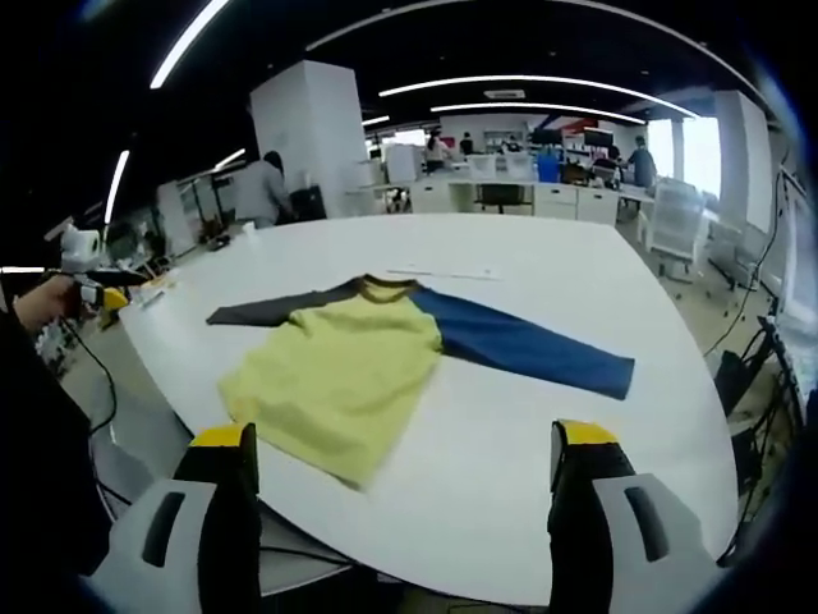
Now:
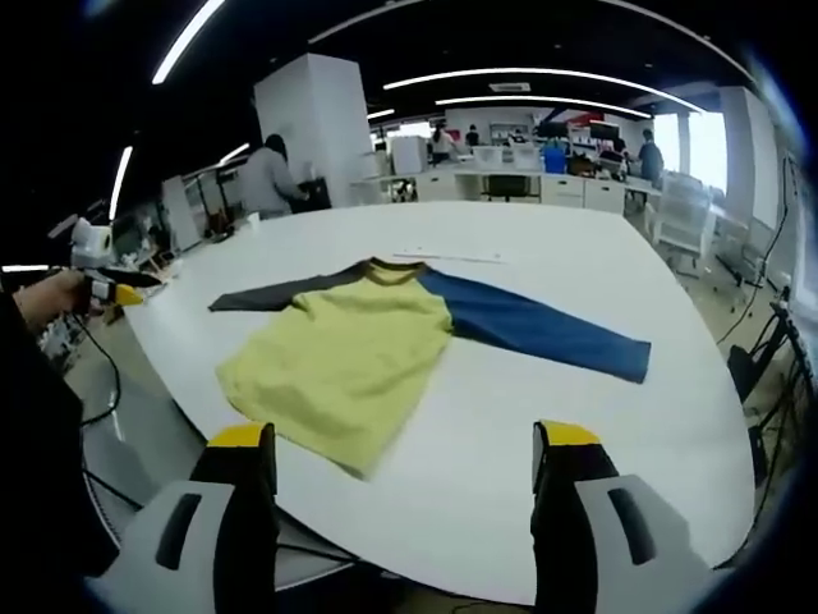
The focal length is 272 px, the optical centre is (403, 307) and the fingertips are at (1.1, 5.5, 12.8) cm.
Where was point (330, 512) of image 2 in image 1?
[330, 521]
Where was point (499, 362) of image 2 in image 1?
[487, 381]
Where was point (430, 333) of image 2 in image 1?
[420, 352]
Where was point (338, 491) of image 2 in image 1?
[337, 503]
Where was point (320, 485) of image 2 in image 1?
[320, 497]
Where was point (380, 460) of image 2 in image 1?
[376, 474]
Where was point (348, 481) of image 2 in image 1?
[346, 493]
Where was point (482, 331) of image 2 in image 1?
[470, 351]
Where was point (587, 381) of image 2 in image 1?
[571, 398]
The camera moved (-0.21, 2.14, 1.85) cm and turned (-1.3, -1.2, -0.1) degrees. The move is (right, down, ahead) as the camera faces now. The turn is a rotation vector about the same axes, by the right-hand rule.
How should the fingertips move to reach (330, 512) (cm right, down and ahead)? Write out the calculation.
Match in image 1: (330, 521)
Lens distortion: too large to triangulate
Estimated depth ≈ 19.3 cm
Right of the camera ≈ -6.8 cm
Down from the camera ≈ 19.1 cm
Offset = (right, down, depth) - fingertips = (-6.8, 19.1, 19.3) - (1.1, 5.5, 12.8) = (-7.9, 13.6, 6.5) cm
Between the fingers? no
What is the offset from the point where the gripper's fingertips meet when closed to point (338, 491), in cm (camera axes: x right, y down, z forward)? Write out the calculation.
Match in image 1: (337, 503)
Lens distortion: too large to triangulate
Estimated depth ≈ 21.2 cm
Right of the camera ≈ -6.3 cm
Down from the camera ≈ 17.7 cm
Offset = (right, down, depth) - fingertips = (-6.3, 17.7, 21.2) - (1.1, 5.5, 12.8) = (-7.4, 12.2, 8.4) cm
Between the fingers? no
